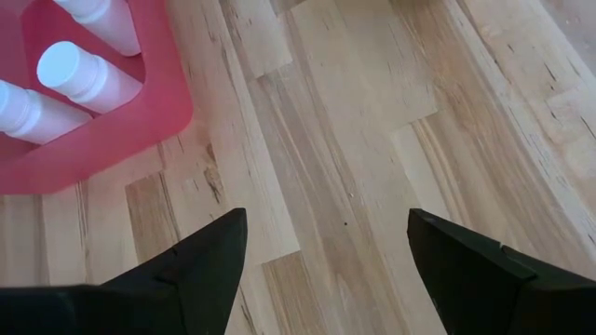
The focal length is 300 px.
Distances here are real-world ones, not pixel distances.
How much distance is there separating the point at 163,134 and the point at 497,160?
0.829ft

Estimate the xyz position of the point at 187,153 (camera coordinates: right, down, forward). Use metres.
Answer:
(-0.097, -0.013, 0.253)

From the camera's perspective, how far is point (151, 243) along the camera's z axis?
0.242 metres

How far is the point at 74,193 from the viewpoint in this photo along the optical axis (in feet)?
0.891

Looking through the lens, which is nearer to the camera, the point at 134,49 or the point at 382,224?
the point at 382,224

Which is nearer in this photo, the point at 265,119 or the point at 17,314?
the point at 17,314

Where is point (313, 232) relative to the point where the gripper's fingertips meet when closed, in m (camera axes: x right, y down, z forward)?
(-0.004, 0.027, 0.105)

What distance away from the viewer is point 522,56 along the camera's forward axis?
8.15 inches

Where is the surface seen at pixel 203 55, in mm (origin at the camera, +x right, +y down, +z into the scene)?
(-90, -102, 271)

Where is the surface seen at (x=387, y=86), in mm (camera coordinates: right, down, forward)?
(63, -61, 225)

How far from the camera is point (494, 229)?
189 mm

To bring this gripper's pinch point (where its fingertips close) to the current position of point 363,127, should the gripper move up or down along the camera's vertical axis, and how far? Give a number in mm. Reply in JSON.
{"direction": "up", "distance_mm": 49}

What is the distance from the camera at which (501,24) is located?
0.706 ft

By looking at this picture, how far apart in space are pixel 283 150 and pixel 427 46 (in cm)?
13.3

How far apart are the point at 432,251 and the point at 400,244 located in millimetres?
116

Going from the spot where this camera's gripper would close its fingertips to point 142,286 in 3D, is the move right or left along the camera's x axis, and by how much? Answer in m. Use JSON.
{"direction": "left", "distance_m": 0.041}

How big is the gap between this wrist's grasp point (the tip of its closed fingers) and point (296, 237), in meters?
0.113

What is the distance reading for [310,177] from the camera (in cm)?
22.4

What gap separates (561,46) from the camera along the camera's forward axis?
0.203 m

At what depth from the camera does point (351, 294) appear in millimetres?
199

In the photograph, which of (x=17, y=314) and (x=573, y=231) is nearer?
(x=17, y=314)

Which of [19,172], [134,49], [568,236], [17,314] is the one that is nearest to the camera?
[17,314]

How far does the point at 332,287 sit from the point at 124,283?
0.167 metres

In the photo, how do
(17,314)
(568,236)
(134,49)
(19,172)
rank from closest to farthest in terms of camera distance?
(17,314) < (568,236) < (19,172) < (134,49)

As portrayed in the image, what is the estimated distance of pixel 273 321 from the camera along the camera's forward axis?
207 mm

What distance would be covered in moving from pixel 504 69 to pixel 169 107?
0.804 feet

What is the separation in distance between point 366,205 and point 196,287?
16.0cm
